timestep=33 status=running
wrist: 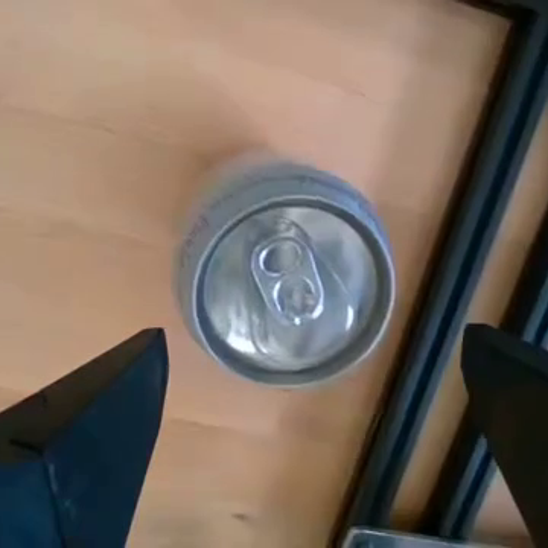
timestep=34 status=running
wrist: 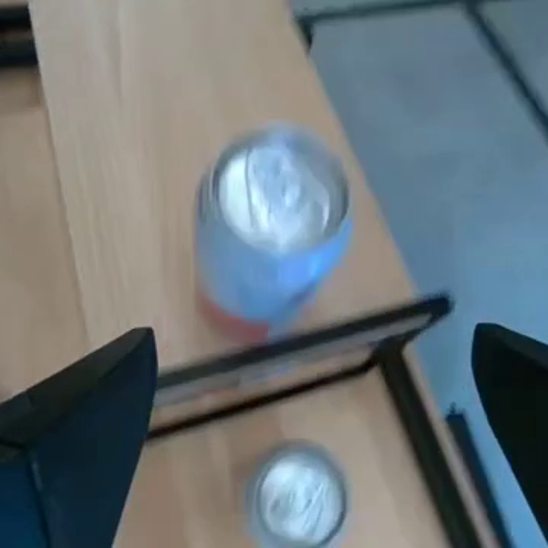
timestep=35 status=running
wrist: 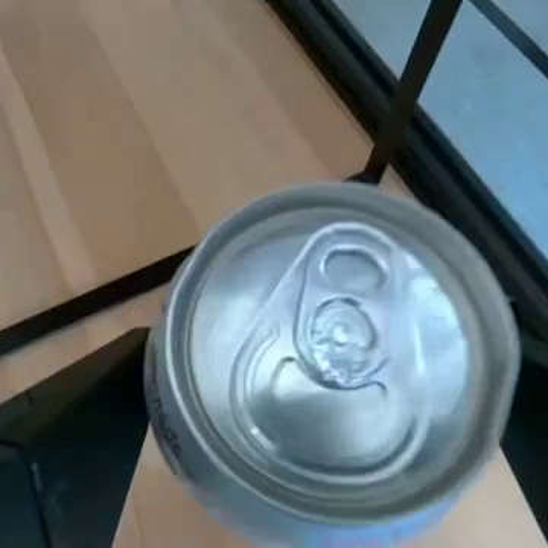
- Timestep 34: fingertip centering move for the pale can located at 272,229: left by 9 millimeters; up by 6 millimeters
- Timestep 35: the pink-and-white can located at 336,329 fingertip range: 26 millimeters
